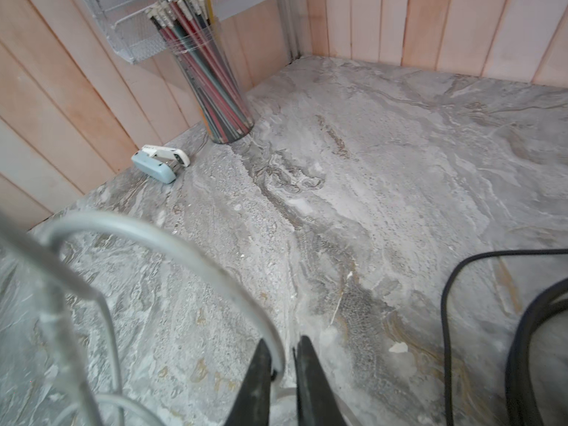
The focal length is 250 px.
the point at [424, 124] vs the point at [175, 183] closest:
The point at [424, 124].
the point at [466, 43] z-depth:
38cm.
which nearer the pale blue stapler at [159, 165] vs the point at [549, 157]:
The point at [549, 157].
the pen cup at [222, 90] depth estimate:
37cm.
